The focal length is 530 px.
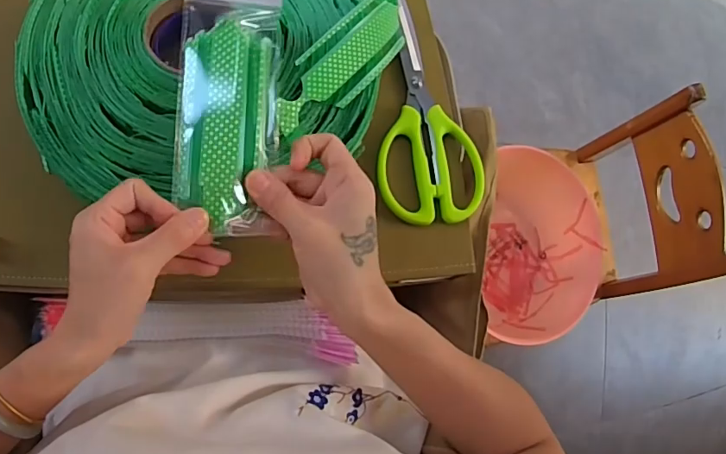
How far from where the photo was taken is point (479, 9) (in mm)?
1117

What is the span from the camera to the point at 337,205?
1.063 ft

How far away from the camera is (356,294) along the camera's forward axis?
1.041ft

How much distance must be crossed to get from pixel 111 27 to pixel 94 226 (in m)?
0.18

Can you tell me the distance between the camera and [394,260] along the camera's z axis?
447mm

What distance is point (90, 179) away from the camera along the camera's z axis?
0.33 metres

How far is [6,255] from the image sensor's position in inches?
13.68

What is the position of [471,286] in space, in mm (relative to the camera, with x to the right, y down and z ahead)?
(104, 57, 495)

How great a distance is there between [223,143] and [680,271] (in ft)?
2.07

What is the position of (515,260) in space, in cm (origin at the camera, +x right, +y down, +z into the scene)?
(21.6, 5.1, 72.7)

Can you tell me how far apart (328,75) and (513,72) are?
0.81 m

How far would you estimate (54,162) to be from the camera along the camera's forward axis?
0.33 m

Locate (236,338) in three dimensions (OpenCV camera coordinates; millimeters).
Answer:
(-90, 84, 378)

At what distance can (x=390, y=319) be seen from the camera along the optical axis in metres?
0.33

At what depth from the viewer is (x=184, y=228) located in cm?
30.3

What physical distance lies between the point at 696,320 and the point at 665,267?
62.8 centimetres
